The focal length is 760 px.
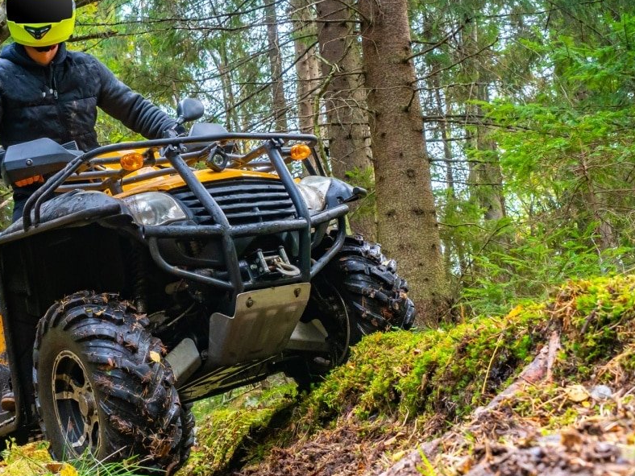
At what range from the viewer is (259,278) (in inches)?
127

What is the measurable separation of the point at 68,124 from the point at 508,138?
132 inches

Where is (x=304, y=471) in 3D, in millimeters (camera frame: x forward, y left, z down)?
(3231, 64, 976)

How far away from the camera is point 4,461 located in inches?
125

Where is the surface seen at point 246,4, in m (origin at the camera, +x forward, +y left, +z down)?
(6.40, 0.60, -1.98)

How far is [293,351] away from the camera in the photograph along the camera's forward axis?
154 inches

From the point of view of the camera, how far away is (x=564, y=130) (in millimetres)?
5668

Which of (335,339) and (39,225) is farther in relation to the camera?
(335,339)

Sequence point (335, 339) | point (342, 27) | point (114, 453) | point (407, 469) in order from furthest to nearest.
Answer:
point (342, 27)
point (335, 339)
point (114, 453)
point (407, 469)

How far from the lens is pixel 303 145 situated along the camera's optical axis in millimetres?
3738

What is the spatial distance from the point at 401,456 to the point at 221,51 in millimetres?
6946

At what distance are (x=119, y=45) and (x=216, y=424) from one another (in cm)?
514

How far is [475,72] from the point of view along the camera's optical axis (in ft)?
28.8

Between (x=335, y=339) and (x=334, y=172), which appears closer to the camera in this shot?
(x=335, y=339)

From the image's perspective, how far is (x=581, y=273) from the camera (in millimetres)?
5234

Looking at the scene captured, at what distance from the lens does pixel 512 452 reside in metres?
1.84

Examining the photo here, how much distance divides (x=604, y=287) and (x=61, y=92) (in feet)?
10.3

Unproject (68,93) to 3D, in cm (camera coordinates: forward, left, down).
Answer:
(438, 148, -87)

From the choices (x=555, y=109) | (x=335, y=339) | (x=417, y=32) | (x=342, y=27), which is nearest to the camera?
(x=335, y=339)

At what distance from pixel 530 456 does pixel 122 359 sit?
169cm

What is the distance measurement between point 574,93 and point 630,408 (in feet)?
21.2

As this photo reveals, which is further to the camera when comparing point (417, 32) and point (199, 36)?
point (417, 32)

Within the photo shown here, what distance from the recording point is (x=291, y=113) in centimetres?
846
